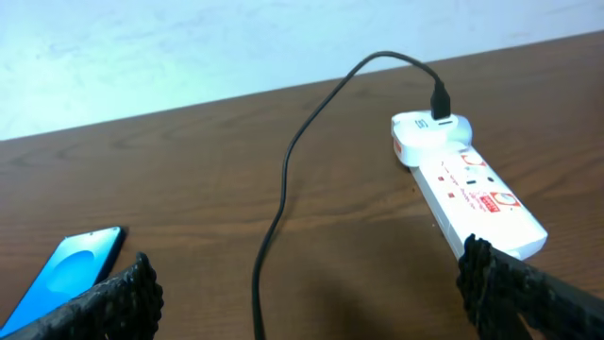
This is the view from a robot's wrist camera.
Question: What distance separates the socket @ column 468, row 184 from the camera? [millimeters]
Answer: Its depth is about 268 millimeters.

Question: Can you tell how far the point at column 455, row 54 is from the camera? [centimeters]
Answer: About 54.5 centimeters from the camera.

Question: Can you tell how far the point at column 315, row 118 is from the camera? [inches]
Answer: About 18.3 inches from the camera.

